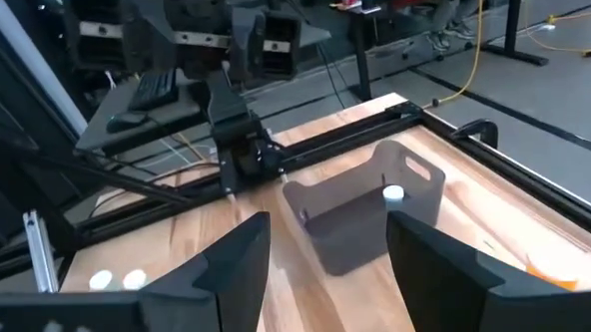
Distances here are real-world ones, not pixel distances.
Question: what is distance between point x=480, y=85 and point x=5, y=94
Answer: 3.53 m

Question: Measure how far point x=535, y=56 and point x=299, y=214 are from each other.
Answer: 3.10 m

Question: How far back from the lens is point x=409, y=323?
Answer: 0.34 m

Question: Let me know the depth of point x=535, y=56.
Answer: 2.64 m

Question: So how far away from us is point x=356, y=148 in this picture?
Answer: 0.65 m

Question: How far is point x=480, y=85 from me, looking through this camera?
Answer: 2.48 m

